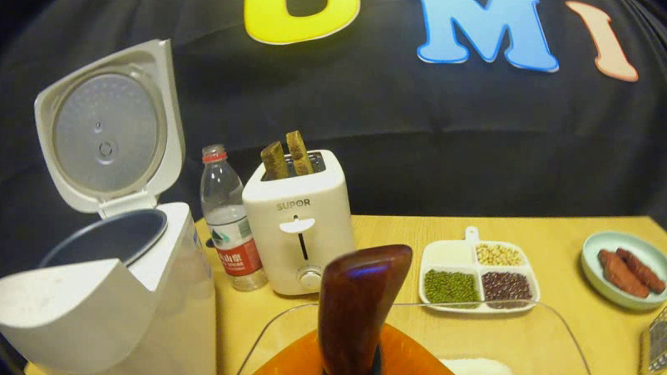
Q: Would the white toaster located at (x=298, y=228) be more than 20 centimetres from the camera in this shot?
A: yep
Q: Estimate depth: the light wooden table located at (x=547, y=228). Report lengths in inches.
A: 14.9 inches
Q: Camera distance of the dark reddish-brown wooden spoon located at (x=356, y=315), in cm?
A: 7.1 centimetres
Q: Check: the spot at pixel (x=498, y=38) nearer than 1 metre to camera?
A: yep
